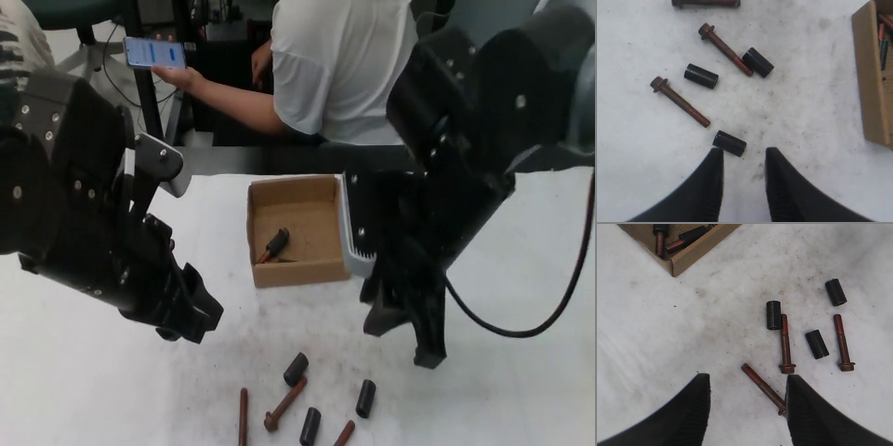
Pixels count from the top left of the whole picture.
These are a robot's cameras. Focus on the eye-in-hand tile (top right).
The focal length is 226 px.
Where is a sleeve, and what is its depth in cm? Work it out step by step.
Pixel: (729, 143)
Opposite edges: (714, 136), (744, 150)
Apparent span = sqrt((744 - 714)**2 + (150 - 136)**2) = 33 px
Physical span ~ 3.5 cm
Depth = focal length * physical span / apparent span = 226 * 3.5 / 33 = 24.0 cm
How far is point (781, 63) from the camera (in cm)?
26.1
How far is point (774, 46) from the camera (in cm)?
26.0
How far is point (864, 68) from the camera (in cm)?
25.0
